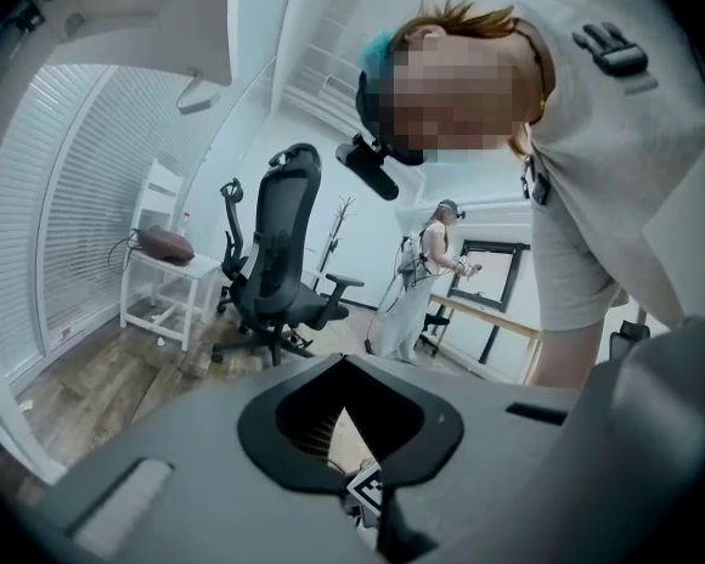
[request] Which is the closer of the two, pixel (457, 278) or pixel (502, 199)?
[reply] Looks like pixel (502, 199).
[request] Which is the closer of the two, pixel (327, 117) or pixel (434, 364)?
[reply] Looks like pixel (434, 364).
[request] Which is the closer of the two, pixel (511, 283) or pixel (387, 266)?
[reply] Looks like pixel (511, 283).
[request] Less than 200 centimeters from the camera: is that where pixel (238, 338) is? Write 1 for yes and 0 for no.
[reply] 1
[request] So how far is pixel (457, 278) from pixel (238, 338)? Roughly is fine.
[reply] It comes to 310 centimeters.
